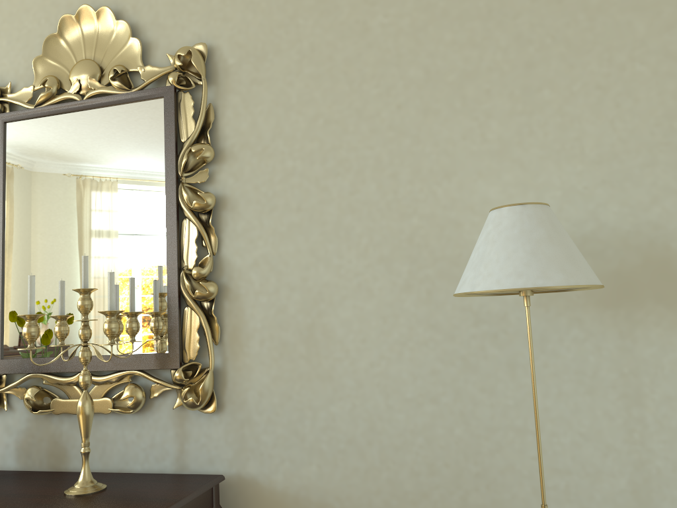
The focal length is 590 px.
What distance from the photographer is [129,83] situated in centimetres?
228

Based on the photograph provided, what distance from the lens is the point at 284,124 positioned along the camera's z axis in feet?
6.96

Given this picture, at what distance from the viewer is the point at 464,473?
6.07 ft

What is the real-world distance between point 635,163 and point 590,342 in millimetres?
568

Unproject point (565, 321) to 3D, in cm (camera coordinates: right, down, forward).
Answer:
(70, 21, 182)

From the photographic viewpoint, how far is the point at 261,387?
6.73 feet

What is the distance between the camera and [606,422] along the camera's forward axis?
5.78ft

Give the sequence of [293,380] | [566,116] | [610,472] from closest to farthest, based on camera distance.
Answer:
[610,472] < [566,116] < [293,380]

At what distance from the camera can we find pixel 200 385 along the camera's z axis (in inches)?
80.0

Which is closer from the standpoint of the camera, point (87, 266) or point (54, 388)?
point (87, 266)

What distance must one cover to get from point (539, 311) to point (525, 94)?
2.31ft

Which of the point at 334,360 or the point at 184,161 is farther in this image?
the point at 184,161

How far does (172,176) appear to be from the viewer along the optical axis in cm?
215

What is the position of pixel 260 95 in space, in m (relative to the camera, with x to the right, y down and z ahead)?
(-0.29, -0.58, 2.16)

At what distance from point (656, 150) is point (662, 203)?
165 mm

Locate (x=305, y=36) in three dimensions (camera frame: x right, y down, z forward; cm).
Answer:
(-12, -79, 213)

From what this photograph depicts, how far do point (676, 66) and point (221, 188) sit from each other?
61.0 inches

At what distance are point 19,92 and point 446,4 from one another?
1.74 meters

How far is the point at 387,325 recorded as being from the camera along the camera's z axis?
1.96 metres

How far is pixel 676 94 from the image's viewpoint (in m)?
1.80

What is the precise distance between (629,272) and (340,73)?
116 cm

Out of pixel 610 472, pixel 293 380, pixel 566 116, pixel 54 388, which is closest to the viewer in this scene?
pixel 610 472

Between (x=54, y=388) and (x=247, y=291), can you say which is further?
(x=54, y=388)
